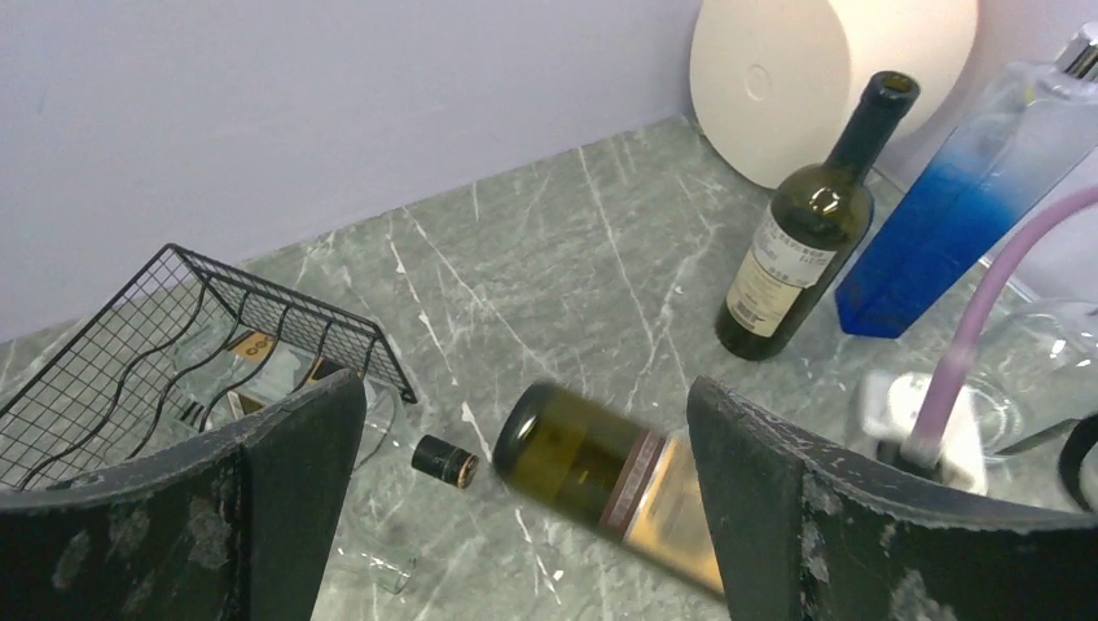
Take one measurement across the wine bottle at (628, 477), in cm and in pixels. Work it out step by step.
Real size ≈ 6.3 cm
Opposite edges: (600, 533), (652, 431)
Size in pixels = √((652 - 600)² + (533 - 431)²) = 114 px
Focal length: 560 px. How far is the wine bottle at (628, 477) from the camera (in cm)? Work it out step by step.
Depth = focal length · real size / size in pixels = 560 · 6.3 / 114 = 30.9 cm
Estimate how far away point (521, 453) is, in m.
0.319
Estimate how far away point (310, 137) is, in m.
0.563
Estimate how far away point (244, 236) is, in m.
0.612
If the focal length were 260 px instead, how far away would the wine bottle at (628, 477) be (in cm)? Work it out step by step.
Depth = focal length · real size / size in pixels = 260 · 6.3 / 114 = 14.4 cm
